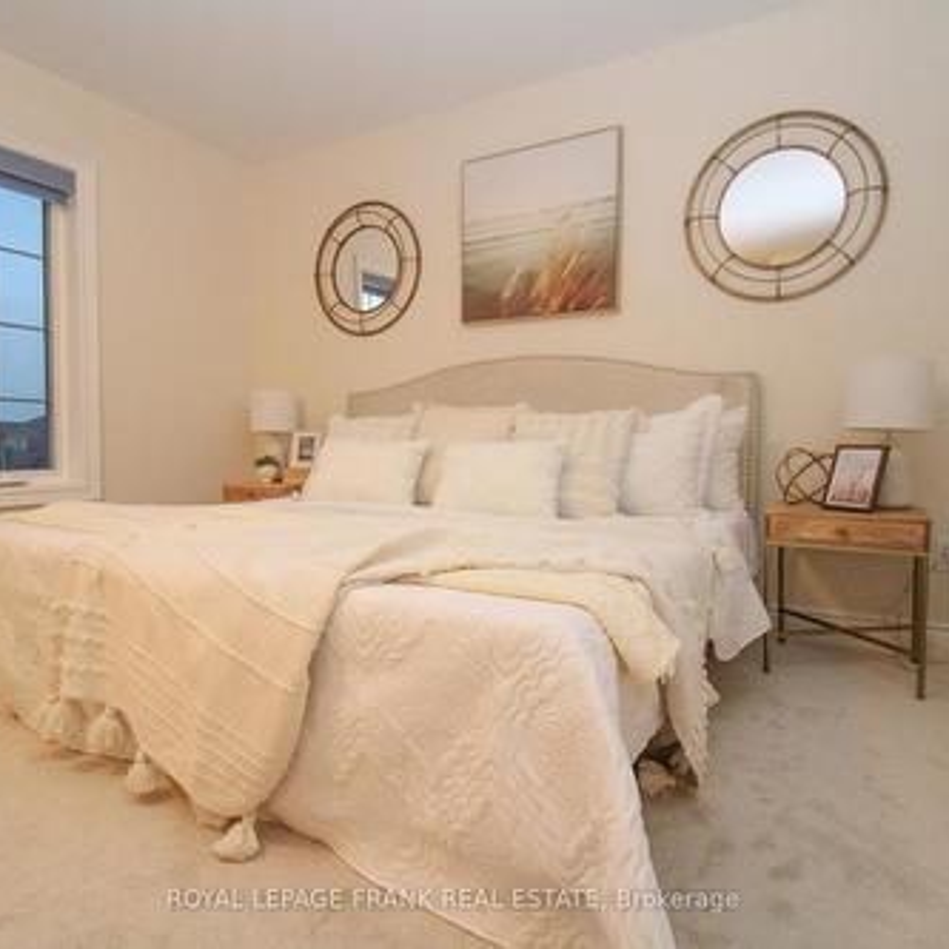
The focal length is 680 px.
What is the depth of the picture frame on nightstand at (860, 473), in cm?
236.7
